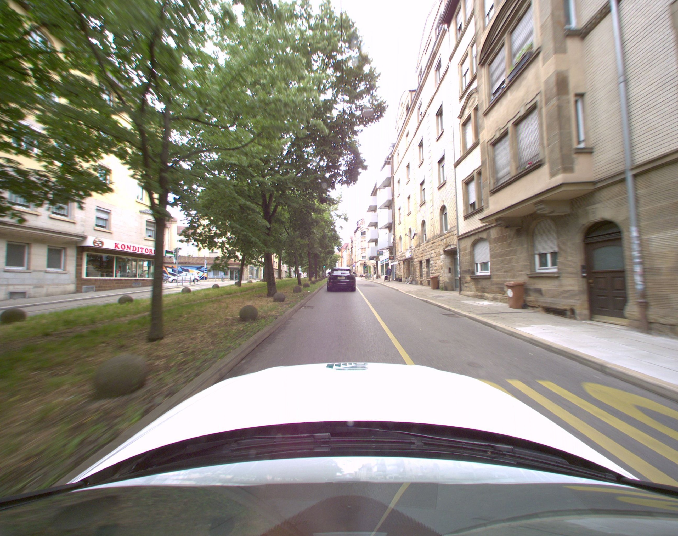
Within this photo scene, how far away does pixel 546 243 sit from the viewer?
8.30 meters

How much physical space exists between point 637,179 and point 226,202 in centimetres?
1002

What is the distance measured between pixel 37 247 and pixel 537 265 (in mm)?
26005

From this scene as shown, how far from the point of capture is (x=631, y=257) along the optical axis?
5594 millimetres

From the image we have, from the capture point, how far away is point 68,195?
19.5 ft

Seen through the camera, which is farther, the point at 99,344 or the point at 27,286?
the point at 27,286

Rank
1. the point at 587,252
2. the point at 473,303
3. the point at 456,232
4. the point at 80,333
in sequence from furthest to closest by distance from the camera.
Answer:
the point at 456,232, the point at 473,303, the point at 587,252, the point at 80,333

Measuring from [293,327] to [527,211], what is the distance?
8516 millimetres

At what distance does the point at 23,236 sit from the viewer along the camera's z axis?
14.5 meters

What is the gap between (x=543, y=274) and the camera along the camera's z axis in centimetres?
811

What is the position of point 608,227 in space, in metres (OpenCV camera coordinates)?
(6.76, -0.98, 6.48)

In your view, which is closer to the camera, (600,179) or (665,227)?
(665,227)

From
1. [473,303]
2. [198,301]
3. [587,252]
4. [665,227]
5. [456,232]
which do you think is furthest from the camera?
[456,232]

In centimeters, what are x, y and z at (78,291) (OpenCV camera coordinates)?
(-1831, 168, 1752)

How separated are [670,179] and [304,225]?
12.0m

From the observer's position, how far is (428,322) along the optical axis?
23.7ft

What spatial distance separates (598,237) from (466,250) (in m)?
6.74

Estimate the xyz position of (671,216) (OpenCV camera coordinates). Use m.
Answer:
(6.43, -0.97, 4.98)

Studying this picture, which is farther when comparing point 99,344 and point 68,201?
point 68,201

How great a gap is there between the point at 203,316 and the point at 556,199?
34.8ft

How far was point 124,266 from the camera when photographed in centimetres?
2165

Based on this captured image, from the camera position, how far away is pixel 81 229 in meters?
17.2

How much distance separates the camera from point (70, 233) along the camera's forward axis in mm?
16486
